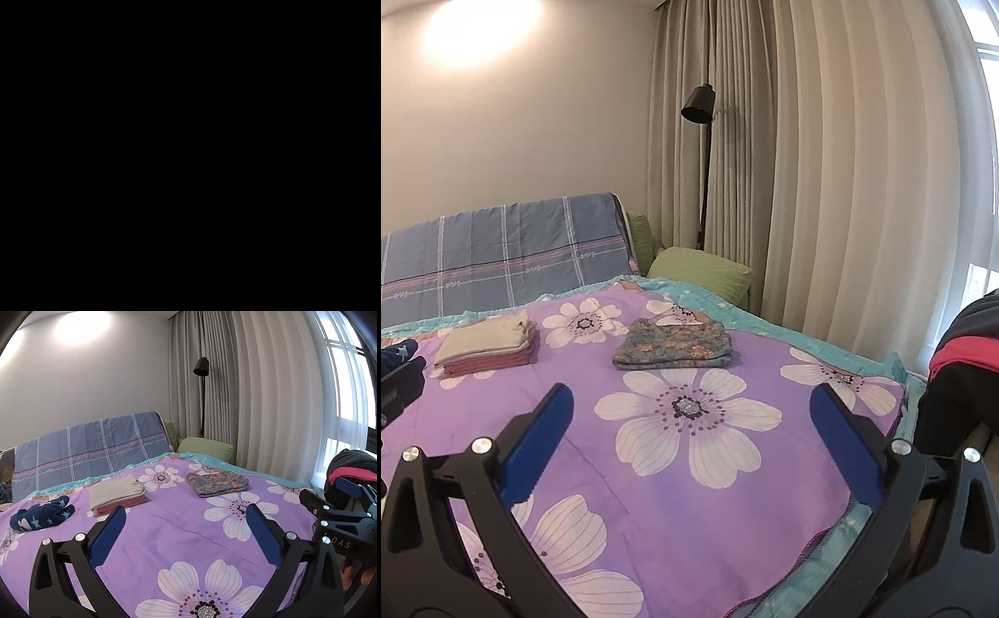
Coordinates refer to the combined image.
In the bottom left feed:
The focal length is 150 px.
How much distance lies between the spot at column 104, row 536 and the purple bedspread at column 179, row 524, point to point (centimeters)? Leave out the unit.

32.7

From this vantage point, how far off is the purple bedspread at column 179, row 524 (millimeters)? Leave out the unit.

374

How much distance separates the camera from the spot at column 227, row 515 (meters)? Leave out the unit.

0.386

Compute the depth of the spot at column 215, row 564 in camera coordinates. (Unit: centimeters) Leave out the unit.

24.7

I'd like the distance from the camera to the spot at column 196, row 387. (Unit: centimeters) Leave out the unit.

130.5

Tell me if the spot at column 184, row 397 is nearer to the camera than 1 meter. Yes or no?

No

